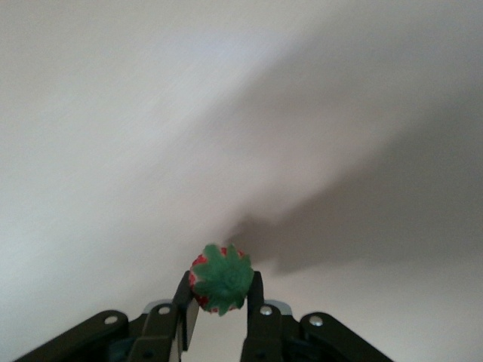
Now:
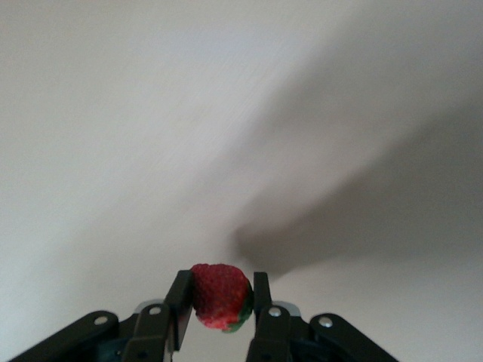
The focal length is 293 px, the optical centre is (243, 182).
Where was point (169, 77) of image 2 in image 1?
[81, 161]
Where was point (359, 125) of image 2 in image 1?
[250, 226]
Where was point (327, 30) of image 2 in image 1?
[223, 143]
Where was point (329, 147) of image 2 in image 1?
[224, 240]
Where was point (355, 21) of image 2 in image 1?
[247, 139]
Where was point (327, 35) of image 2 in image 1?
[222, 147]
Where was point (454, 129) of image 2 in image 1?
[328, 239]
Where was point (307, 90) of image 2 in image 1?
[205, 190]
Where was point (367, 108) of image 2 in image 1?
[256, 212]
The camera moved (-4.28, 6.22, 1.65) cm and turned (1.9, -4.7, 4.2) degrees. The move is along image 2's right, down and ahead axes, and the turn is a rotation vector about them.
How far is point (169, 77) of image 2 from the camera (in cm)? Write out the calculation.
Match in image 1: (81, 161)
Lens distortion: small
With the camera's turn undone = (81, 161) rotated by (-1.9, 4.7, -4.2) degrees = (111, 182)
Parallax in y = 182 - 77 = 105 px
Pixels from centre = 182 - 182 = 0 px
Depth = (focal length * move down - pixels from centre * move ahead) / parallax = (293 * 6.22 - 0 * 1.65) / 105 = (1822.46 - 0) / 105 = 1822.46 / 105 = 17.4 cm
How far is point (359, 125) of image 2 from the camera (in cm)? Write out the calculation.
Match in image 1: (250, 226)
Lens distortion: small
With the camera's turn undone = (250, 226) rotated by (-1.9, 4.7, -4.2) degrees = (278, 235)
Parallax in y = 235 - 125 = 110 px
Pixels from centre = 235 - 182 = 53 px
Depth = (focal length * move down - pixels from centre * move ahead) / parallax = (293 * 6.22 - 53 * 1.65) / 110 = (1822.46 - 87.45) / 110 = 1735.01 / 110 = 15.8 cm
